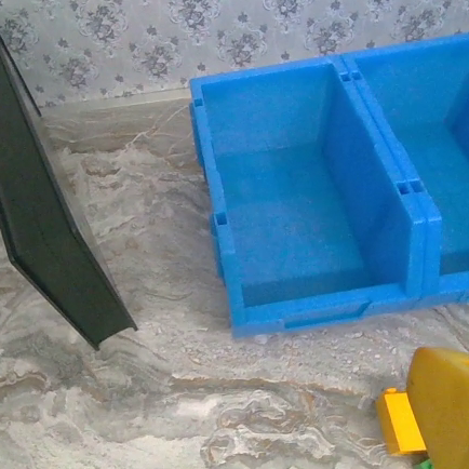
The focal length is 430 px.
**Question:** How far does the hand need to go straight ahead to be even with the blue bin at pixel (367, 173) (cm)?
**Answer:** 28.4

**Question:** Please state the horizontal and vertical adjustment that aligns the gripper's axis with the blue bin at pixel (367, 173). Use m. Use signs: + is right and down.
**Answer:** +0.153, +0.056

